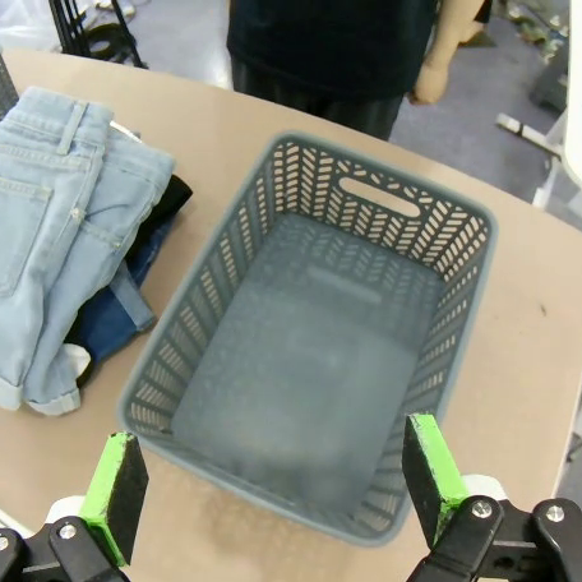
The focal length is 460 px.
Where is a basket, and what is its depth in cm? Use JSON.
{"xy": [315, 326], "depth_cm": 47.1}
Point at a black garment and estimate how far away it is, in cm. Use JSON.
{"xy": [373, 118], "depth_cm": 75.0}
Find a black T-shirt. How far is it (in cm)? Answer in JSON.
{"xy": [352, 50], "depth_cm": 60.4}
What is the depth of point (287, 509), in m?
0.307
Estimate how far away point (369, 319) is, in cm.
47.5
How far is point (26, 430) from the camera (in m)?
0.423
